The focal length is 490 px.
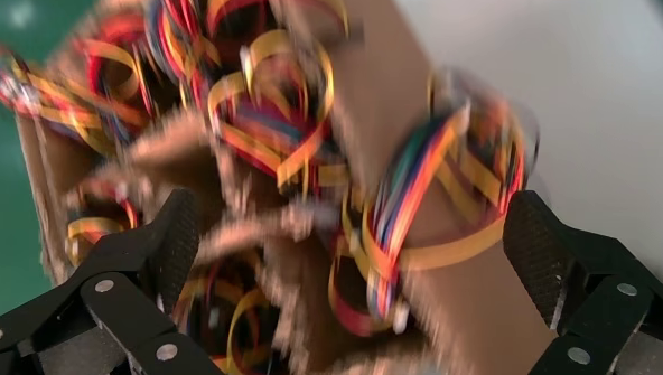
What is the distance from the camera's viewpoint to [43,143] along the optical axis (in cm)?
38.6

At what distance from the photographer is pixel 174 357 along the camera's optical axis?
8.5cm

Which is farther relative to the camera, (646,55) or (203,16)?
(646,55)

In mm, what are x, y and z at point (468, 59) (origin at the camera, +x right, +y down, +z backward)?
(130, -121, -462)

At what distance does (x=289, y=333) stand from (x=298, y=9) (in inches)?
7.01

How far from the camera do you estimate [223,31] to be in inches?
11.48

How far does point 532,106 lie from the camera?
17.29 inches

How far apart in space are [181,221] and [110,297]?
1.67 inches

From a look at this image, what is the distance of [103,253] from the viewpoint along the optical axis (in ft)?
0.389

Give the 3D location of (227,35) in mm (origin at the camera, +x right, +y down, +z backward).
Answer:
(-63, -92, -293)

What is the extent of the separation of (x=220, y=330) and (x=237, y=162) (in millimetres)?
107

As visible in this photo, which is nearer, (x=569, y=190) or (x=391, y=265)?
(x=391, y=265)

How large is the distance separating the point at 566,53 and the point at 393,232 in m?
0.324

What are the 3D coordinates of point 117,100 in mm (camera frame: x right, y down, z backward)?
(-151, -62, -339)

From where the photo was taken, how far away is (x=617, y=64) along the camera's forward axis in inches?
16.53

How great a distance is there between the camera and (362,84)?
0.262m

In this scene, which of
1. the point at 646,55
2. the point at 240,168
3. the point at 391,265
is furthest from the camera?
the point at 646,55

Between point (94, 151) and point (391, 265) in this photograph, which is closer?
point (391, 265)

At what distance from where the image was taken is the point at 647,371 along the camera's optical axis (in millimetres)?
104

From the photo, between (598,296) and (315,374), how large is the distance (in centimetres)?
19.3

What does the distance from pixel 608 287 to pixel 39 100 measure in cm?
36.3

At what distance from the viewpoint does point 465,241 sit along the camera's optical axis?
241mm

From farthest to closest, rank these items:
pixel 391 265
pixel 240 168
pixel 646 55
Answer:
pixel 646 55, pixel 240 168, pixel 391 265
